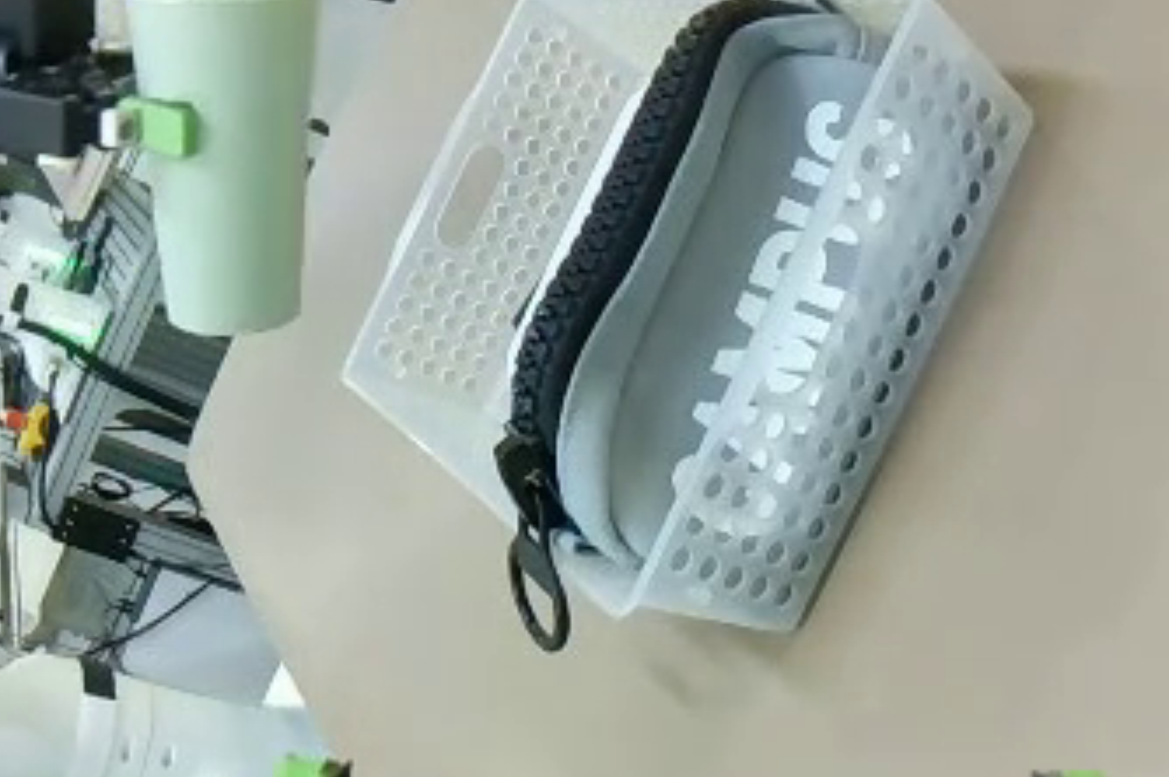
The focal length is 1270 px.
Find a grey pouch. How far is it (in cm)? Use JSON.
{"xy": [635, 316], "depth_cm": 39.2}
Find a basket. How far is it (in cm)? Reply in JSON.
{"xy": [894, 194], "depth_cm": 37.3}
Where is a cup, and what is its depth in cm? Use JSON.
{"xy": [225, 54], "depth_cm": 52.7}
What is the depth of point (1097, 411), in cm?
34.4
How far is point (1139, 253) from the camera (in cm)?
34.9
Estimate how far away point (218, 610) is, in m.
2.61
